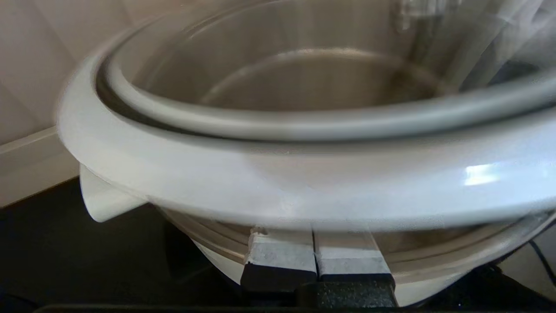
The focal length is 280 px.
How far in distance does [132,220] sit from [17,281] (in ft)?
0.344

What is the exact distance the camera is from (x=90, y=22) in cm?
30.8

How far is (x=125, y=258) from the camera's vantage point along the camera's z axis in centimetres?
25.3

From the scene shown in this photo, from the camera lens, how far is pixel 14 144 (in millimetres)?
338

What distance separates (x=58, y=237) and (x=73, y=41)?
21.2 cm

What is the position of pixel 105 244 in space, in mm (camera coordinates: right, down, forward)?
(-164, 80, 266)

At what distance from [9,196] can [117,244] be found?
0.170 meters

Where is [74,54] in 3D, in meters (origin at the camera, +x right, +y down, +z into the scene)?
(-0.232, -0.121, 0.318)

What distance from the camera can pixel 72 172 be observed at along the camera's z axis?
335 mm

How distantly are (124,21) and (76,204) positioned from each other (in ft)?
0.695

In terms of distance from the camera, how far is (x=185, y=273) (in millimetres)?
234

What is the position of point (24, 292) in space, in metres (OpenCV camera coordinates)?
(-0.220, 0.114, 0.242)

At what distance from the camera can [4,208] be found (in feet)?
1.017

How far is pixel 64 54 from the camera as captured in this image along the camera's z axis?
1.029 ft

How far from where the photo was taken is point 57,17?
292 mm

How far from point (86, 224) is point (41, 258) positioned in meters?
0.045

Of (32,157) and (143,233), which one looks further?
(32,157)

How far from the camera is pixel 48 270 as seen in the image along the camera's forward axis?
0.255m

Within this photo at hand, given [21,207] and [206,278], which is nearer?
[206,278]

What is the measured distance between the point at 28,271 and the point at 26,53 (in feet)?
0.732

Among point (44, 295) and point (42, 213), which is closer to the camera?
point (44, 295)
